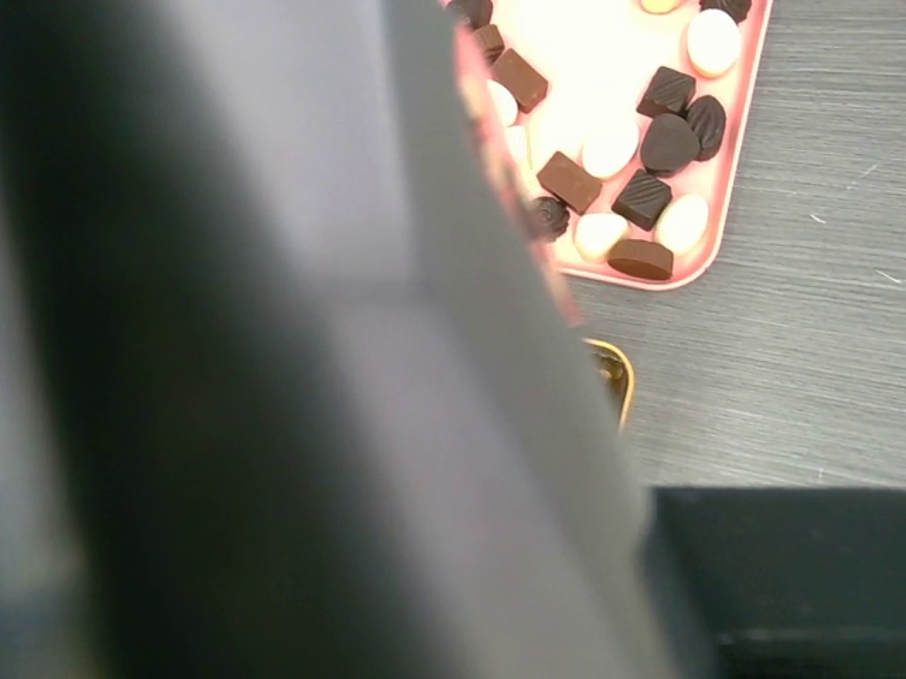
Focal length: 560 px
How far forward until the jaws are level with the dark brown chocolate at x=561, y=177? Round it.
0.20 m
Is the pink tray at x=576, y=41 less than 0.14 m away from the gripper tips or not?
no
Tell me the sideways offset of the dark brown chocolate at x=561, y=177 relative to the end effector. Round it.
0.06 m right
